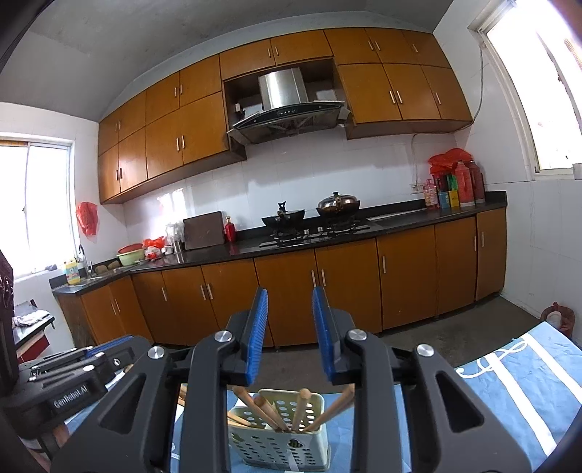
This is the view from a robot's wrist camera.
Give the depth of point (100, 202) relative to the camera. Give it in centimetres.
The depth is 170.5 cm.
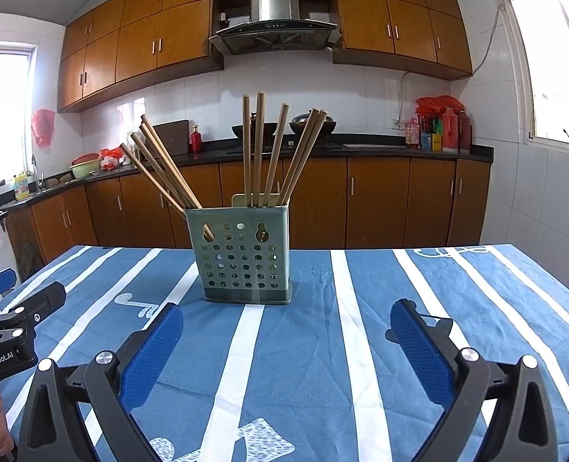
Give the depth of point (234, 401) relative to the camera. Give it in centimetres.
The depth is 19.3 cm.
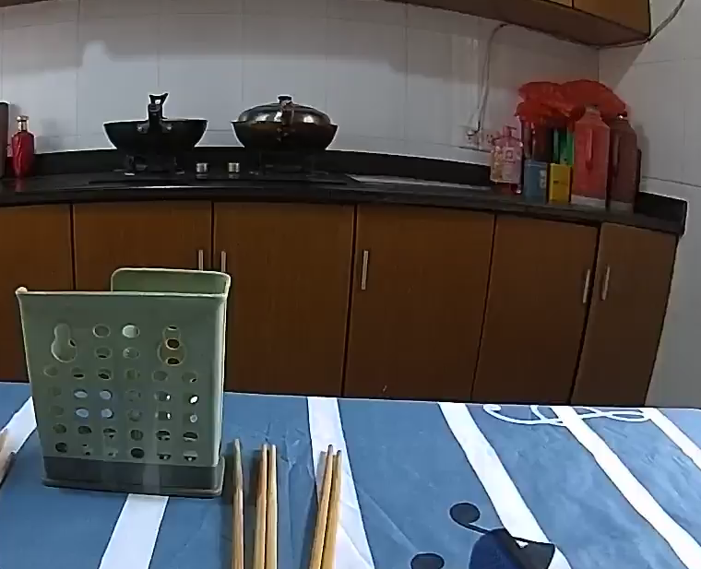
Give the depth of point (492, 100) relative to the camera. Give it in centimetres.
The depth is 210.1 cm.
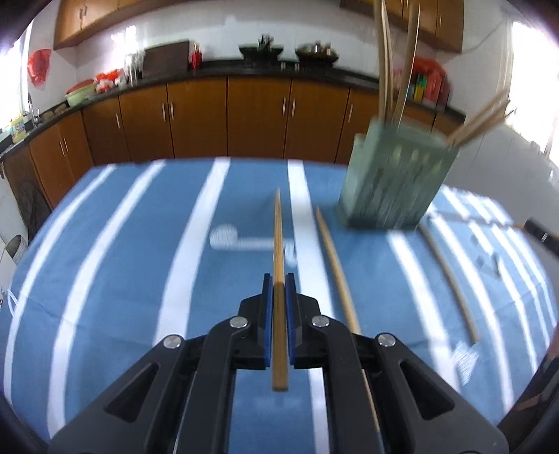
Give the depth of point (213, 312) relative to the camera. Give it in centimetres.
The depth is 17.3 cm.
